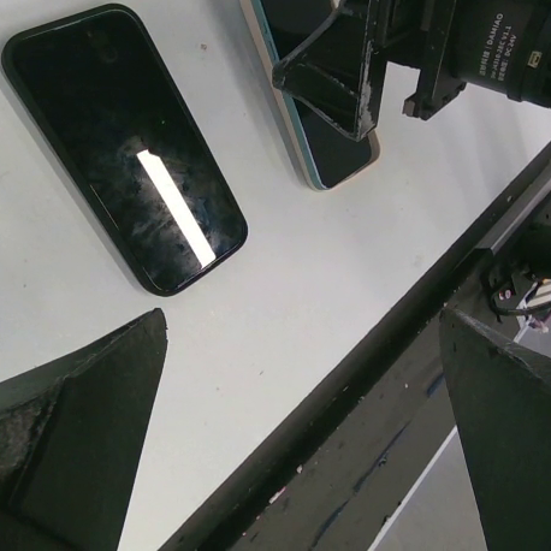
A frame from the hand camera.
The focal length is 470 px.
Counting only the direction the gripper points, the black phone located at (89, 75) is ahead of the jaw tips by fifteen centimetres.
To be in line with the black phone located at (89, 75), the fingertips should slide eleven centimetres to the left.
